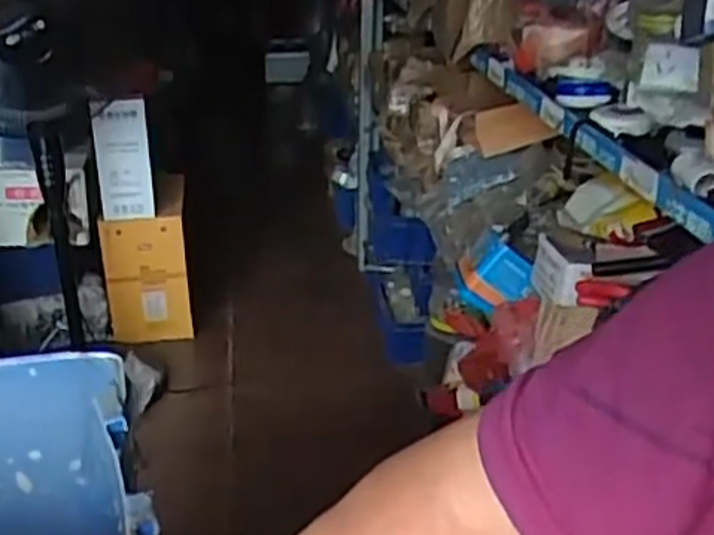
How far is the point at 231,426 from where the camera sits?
185.2 centimetres

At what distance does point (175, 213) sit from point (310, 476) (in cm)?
81.3

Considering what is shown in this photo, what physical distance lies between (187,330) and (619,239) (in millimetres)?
1513

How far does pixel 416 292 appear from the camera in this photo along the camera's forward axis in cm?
224.4

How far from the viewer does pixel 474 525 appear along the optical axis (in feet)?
1.09

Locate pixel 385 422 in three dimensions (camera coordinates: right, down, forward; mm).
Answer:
(65, 371, 2089)

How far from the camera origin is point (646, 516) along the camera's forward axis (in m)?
0.29

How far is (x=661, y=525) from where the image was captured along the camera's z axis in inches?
11.37

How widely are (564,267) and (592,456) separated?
77.8 cm

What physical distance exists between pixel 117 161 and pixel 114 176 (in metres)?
0.04

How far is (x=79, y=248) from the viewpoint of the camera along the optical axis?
6.780 feet

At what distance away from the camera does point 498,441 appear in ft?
1.12

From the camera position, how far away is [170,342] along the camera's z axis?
2.31 meters

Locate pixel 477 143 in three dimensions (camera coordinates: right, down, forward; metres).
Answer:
(0.196, -0.201, 1.525)

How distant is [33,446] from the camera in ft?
2.64

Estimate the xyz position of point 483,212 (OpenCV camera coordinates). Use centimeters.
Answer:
(20.4, -8.6, 149.1)

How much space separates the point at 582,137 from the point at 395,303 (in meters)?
1.36
